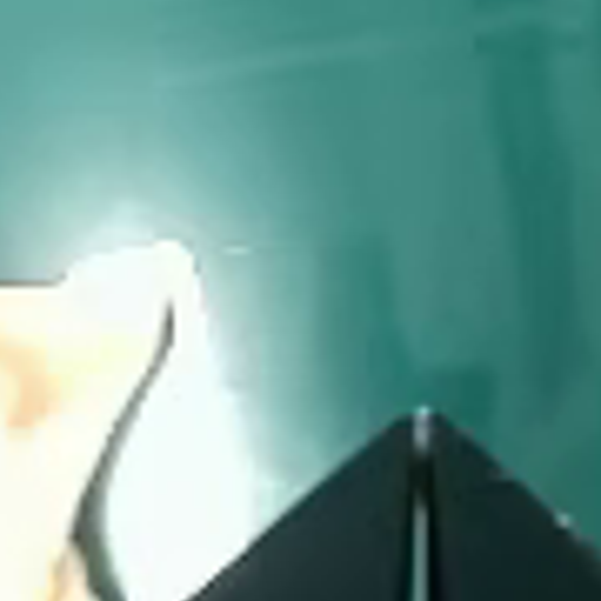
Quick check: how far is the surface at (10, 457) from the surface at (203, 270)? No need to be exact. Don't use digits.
eight centimetres

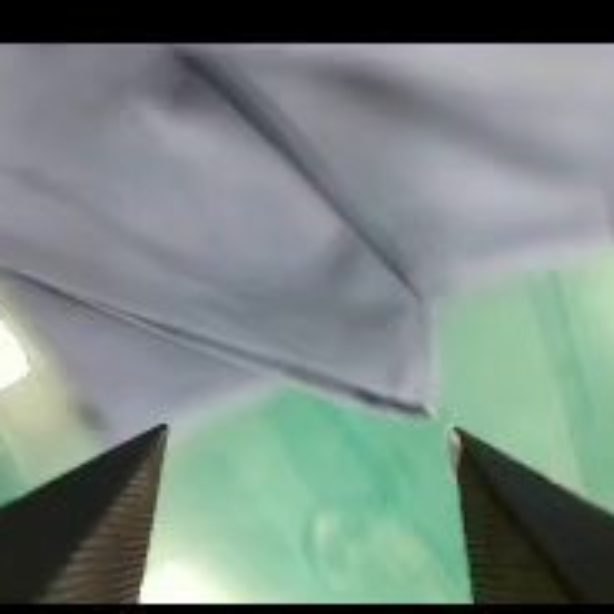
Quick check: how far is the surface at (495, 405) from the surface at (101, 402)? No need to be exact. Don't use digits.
sixteen centimetres

